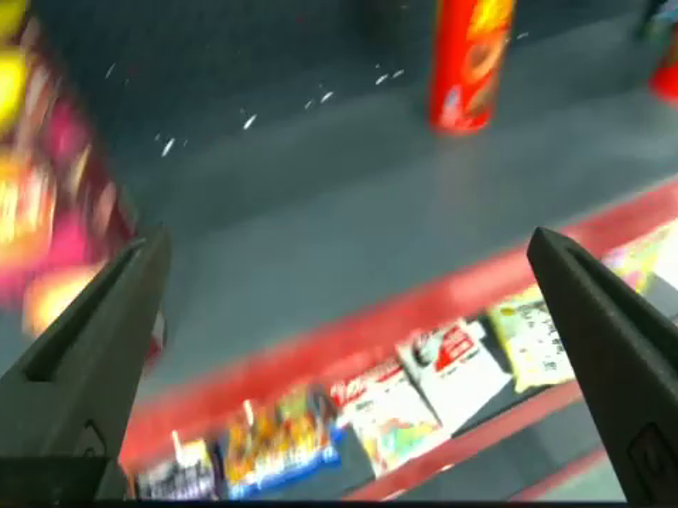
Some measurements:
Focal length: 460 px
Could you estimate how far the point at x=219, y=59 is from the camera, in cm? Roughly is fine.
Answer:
I'd estimate 47 cm.
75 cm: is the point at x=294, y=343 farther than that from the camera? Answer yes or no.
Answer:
No.
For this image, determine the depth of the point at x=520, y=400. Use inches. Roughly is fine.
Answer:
Close to 28 in.
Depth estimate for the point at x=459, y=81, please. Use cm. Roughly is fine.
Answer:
Maybe 46 cm.
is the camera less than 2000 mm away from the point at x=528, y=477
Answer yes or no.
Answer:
Yes.
